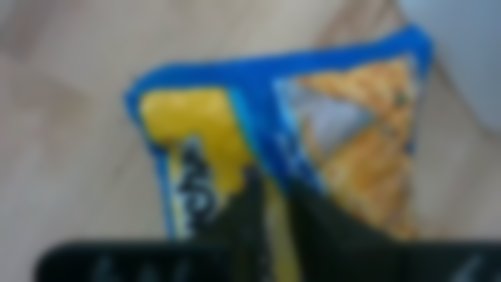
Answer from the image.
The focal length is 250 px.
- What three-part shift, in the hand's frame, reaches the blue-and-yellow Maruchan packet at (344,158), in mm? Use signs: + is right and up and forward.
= (+25, +18, -9)
